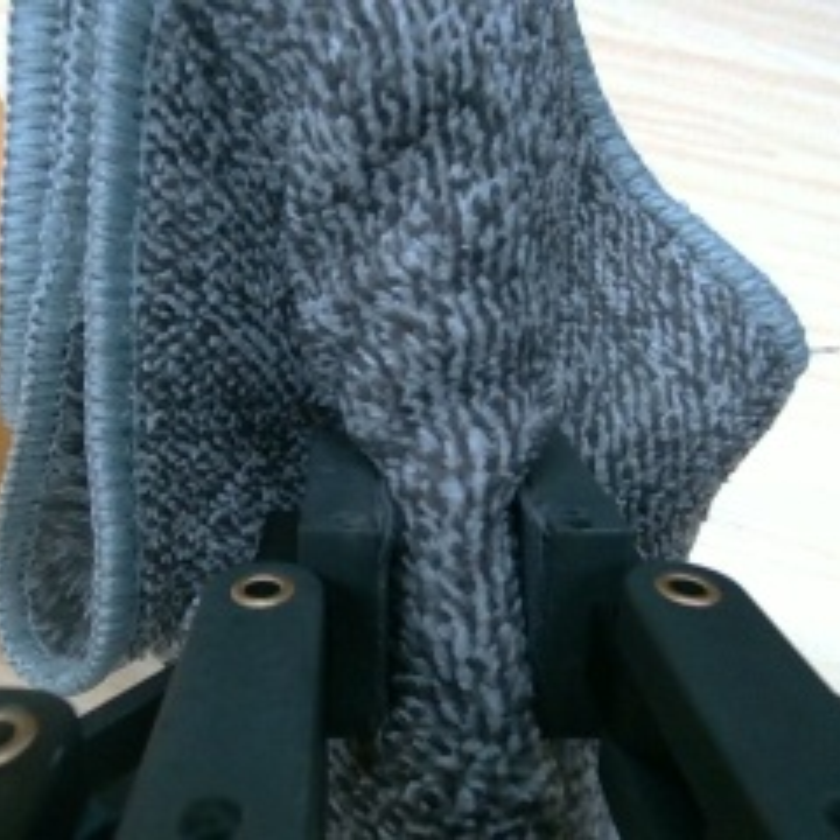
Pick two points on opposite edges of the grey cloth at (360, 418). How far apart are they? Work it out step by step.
Actual span ~ 9.8 cm
Endpoints: (8, 418), (771, 418)
Span in the image = 771 - 8 = 763 px
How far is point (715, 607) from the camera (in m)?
0.07
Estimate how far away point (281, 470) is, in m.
0.10
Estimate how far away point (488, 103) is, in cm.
7.9
